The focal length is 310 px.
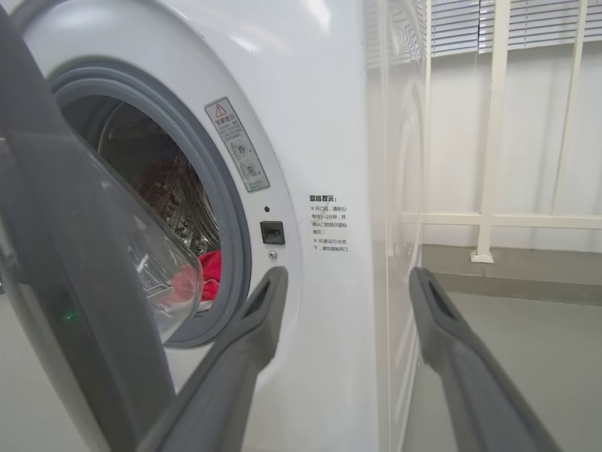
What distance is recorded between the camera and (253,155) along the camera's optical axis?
0.878 ft

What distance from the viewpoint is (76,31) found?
302mm

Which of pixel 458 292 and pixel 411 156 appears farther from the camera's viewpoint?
pixel 458 292

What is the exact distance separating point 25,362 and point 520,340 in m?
1.365

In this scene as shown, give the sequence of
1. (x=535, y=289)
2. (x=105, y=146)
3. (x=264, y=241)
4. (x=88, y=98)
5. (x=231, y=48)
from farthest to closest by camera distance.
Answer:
1. (x=535, y=289)
2. (x=105, y=146)
3. (x=88, y=98)
4. (x=264, y=241)
5. (x=231, y=48)

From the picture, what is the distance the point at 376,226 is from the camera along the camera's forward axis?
0.776 feet

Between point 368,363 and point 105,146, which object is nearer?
point 368,363

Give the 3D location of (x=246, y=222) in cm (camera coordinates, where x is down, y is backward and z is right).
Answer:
(-0.3, -29.8, -5.2)

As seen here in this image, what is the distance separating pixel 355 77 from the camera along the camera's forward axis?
19.6 centimetres

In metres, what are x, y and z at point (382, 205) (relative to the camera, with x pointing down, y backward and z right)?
(-0.017, -0.248, 0.068)

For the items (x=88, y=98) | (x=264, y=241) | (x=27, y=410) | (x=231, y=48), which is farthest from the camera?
(x=27, y=410)

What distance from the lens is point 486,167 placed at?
33.68 inches

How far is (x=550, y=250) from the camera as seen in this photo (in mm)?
1007

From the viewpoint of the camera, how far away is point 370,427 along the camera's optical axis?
285mm

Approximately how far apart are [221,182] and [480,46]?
972 millimetres

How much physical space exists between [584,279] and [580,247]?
184 mm

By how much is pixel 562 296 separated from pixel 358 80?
1057 mm

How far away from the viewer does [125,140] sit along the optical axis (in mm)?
514

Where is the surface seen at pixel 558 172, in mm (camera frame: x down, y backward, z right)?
(-163, -834, 787)

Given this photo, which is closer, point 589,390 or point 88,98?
point 88,98

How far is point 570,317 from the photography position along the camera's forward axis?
766 millimetres

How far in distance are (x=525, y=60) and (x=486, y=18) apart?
171mm

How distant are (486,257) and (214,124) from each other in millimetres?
994
